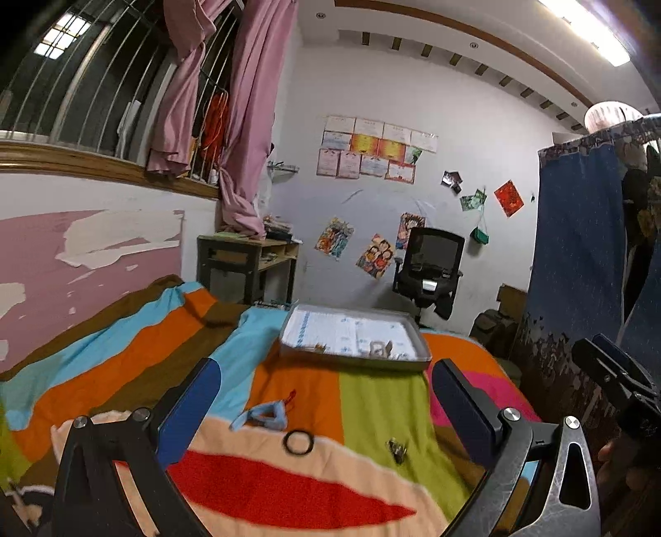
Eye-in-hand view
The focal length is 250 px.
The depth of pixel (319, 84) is 2.12 m.
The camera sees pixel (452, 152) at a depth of 2.15 m.
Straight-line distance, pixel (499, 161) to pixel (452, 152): 0.62 m.
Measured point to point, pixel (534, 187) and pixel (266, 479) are 3.46 m apart.
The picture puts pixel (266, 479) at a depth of 0.28 m.
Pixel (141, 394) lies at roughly 0.44 m from the camera.
